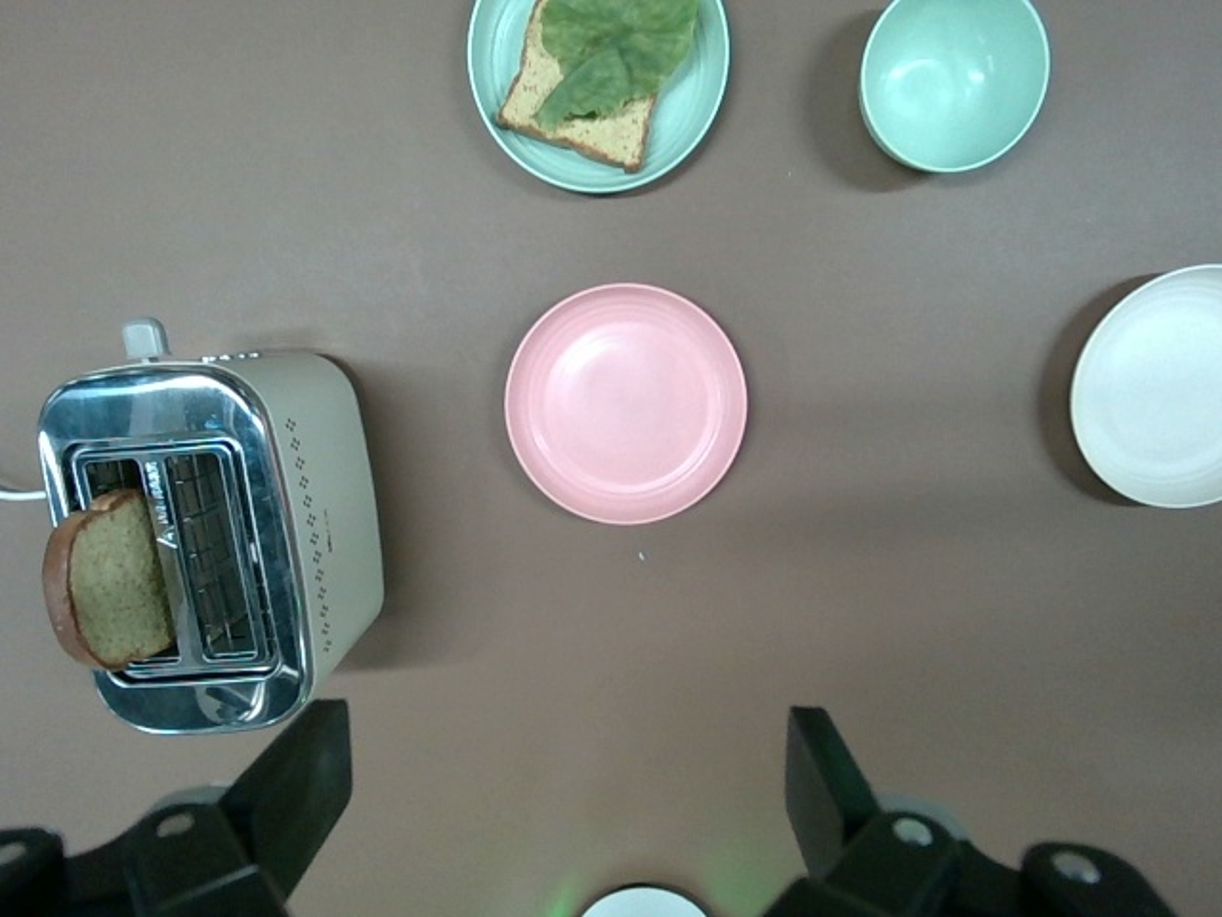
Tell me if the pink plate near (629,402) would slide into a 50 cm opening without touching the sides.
yes
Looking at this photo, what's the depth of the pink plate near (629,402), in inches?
Somewhere near 24.7 in.
